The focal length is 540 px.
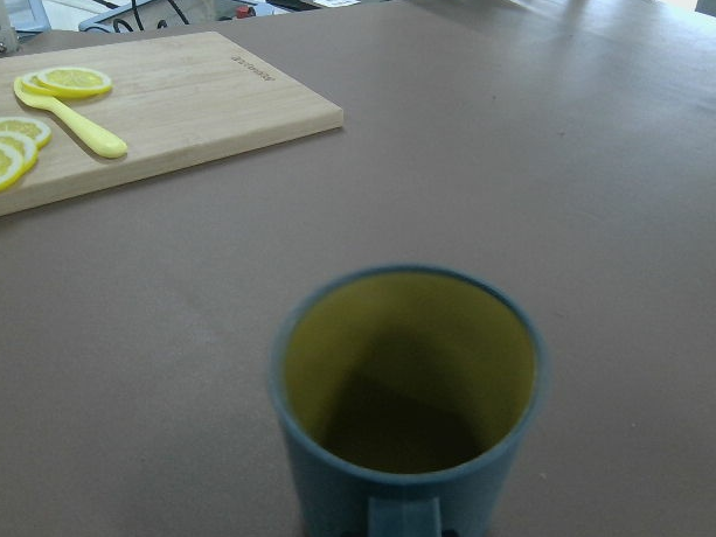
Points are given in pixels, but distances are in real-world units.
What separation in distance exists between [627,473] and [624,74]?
61.7cm

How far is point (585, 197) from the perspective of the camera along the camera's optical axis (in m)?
0.445

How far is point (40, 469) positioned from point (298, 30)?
0.620 metres

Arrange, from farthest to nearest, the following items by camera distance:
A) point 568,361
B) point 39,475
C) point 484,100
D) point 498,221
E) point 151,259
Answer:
point 484,100 → point 498,221 → point 151,259 → point 568,361 → point 39,475

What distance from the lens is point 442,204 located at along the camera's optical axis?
0.414m

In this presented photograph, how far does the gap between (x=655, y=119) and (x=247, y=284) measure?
0.506 meters

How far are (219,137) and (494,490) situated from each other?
338 mm

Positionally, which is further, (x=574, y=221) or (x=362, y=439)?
(x=574, y=221)

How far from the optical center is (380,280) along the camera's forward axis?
0.199 meters

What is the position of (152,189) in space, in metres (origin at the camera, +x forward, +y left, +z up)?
(0.390, 0.147, 0.056)

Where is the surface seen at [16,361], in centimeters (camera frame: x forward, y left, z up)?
(26.4, 16.6, -4.5)

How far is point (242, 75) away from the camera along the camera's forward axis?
0.527m

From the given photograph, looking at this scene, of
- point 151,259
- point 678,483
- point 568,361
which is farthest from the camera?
point 151,259

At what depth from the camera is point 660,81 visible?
2.287 ft

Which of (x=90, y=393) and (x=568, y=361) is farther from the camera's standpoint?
(x=568, y=361)

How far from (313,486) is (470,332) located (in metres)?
0.083

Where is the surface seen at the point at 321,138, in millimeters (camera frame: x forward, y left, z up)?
(477, 32, 114)

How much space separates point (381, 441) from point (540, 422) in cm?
8.6

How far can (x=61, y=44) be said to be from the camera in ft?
1.862

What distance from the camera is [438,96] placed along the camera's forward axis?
582 mm

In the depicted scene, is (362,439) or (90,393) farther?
(90,393)

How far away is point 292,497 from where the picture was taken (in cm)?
22.5

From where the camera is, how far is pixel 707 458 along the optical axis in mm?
261
